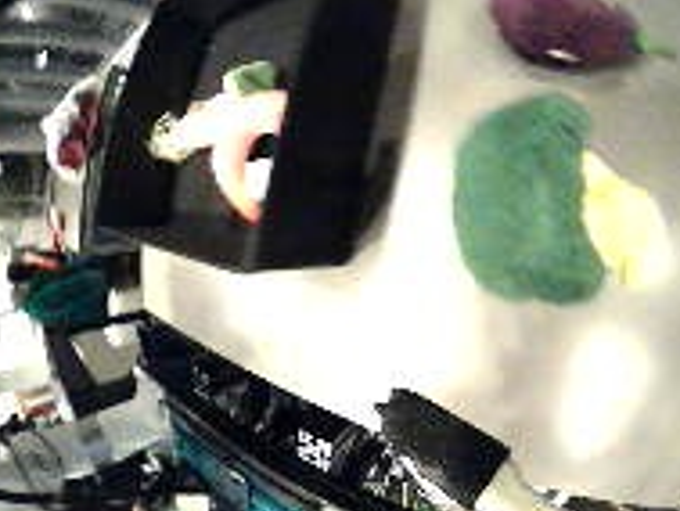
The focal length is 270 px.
In this image, the depth of point (120, 318) is roughly 113.4 cm.
The distance from the camera to point (541, 347) is 18.8 cm.
The camera is separated from point (462, 73) by 22.6 cm.
Checking point (134, 282) against point (329, 325), the farther from the camera turns out to be point (134, 282).
The camera is separated from point (512, 206) by 13.6 cm.
The estimated depth of point (325, 361) from the camera is 29.7 cm.
Point (325, 361) and point (134, 282) sit about 217.6 cm from each other.
